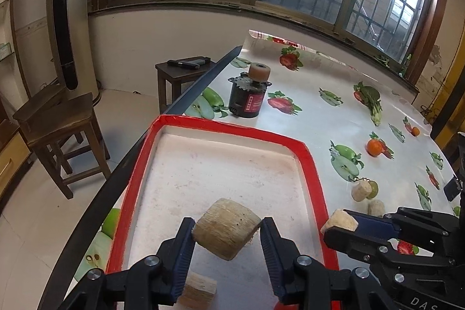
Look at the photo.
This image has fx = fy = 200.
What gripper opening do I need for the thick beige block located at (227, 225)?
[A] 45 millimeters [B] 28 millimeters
B
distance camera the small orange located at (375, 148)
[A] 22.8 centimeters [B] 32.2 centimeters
B
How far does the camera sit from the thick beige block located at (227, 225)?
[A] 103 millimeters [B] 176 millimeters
A
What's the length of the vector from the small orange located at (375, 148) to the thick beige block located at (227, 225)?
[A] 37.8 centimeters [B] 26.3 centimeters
A
